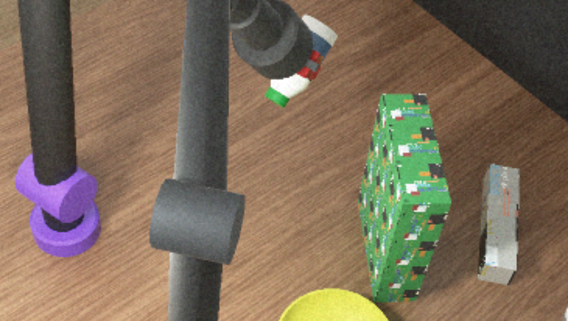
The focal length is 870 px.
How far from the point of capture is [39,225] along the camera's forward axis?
3.800 ft

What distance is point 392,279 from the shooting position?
3.644 ft

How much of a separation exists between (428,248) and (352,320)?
148 millimetres

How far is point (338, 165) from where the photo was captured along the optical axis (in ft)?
4.261

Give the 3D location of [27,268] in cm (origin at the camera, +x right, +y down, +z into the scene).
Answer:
(-33.7, 14.2, 115.6)

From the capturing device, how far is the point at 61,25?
3.042 feet

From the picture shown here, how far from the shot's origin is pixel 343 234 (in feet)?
4.007

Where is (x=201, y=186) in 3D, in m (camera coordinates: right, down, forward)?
(-0.060, 0.019, 0.641)

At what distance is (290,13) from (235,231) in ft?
1.412

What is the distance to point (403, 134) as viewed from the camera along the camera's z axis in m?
1.047

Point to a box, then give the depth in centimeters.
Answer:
(498, 225), 119.9 centimeters

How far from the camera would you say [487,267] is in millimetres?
1160

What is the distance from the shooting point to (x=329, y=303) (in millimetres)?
1125
